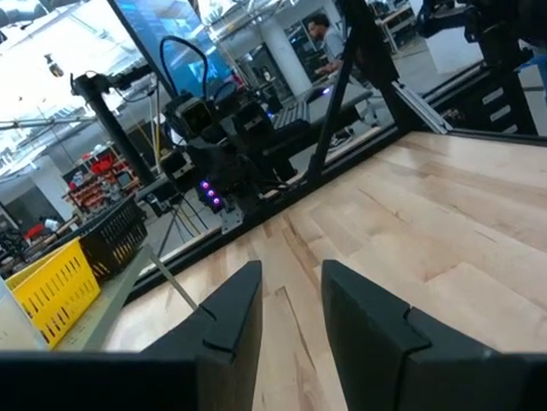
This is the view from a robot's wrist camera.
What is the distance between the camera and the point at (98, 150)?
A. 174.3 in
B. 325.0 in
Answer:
A
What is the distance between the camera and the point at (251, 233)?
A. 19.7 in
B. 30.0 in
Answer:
B
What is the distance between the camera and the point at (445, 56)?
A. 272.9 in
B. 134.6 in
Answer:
B
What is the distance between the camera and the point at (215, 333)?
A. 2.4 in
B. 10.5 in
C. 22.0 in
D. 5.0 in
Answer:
A
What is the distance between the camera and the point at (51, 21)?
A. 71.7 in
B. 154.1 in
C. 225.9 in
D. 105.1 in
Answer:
B
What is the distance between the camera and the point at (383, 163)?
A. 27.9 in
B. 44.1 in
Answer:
A
